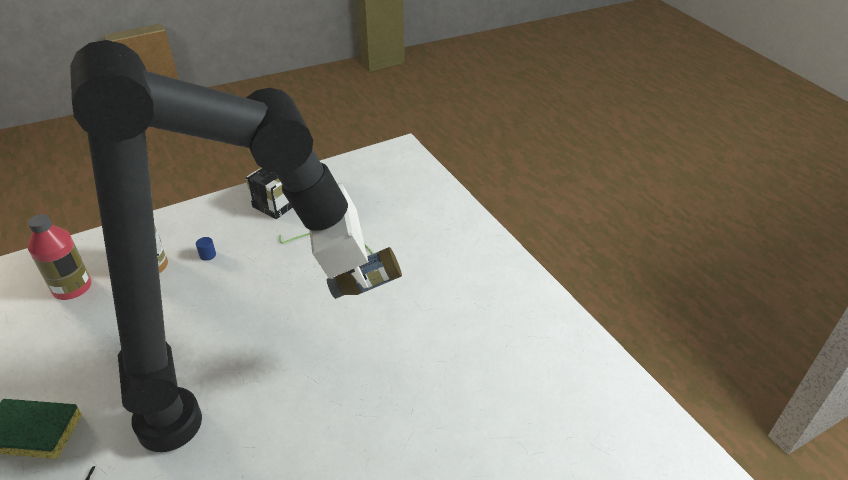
**Question:** What distance separates pixel [14, 149] from the camera?
**Answer:** 2.97 meters

**Question:** Is it the bottle at [372, 274] or the cylinder at [205, 248] that's closer to the camera?
**Answer:** the bottle

**Question:** pixel [320, 173] further from lens than the sponge at [36, 427]
**Answer:** no

**Question:** How far away from the viewer does pixel [390, 89] sit?
**Answer:** 3.37 meters

**Question:** What's the distance to pixel [819, 162] from the camera position?
**Answer:** 2.88 meters

**Question:** Of pixel [256, 189] and pixel [791, 80], which has the smaller depth?
**Answer:** pixel [256, 189]

